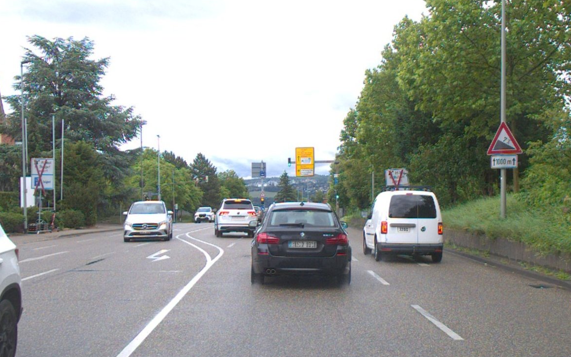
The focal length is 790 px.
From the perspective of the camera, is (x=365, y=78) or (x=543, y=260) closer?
(x=543, y=260)

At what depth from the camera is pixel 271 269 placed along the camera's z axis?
43.2 ft

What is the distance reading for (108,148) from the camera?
64066 millimetres

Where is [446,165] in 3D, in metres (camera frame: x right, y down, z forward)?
(6.31, -0.49, 31.05)

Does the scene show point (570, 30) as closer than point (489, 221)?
No

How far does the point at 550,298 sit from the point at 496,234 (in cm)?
883

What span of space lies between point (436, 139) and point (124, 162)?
1420 inches

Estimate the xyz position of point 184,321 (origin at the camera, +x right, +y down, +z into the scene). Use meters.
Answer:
(-1.30, 1.75, 10.14)

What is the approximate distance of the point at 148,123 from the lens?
68.9 m

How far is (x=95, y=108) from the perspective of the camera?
212 ft

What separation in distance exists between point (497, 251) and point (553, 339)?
42.1 feet

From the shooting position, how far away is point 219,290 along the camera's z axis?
1370cm

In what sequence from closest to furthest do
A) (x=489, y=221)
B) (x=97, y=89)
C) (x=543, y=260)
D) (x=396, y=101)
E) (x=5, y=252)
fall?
(x=5, y=252), (x=543, y=260), (x=489, y=221), (x=396, y=101), (x=97, y=89)

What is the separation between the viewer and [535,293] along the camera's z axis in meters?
13.5

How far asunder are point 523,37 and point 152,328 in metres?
21.2

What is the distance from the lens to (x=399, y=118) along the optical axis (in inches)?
1456

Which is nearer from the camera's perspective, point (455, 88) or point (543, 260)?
point (543, 260)

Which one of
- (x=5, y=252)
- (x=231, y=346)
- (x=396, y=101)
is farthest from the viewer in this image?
(x=396, y=101)

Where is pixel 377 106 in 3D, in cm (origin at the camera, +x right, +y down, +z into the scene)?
(523, -387, 4486)

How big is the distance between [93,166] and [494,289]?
46646 mm

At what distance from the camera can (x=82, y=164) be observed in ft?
183

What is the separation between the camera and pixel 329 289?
1391 centimetres

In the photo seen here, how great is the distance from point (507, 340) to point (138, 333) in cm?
422
